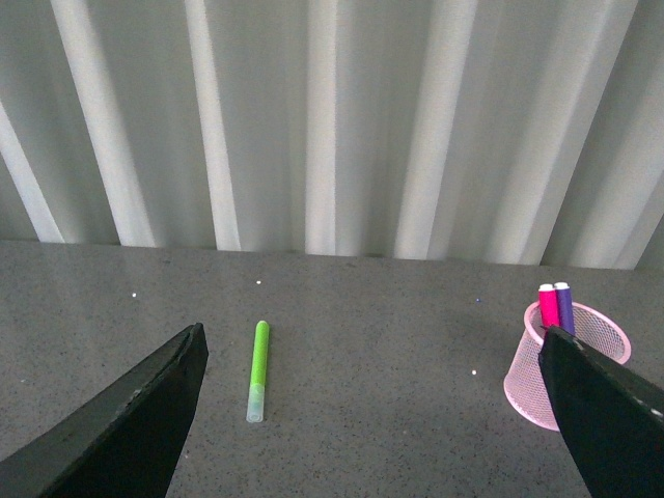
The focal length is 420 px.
Left of the end effector or right of it, where's the purple pen @ column 563, row 295?

right

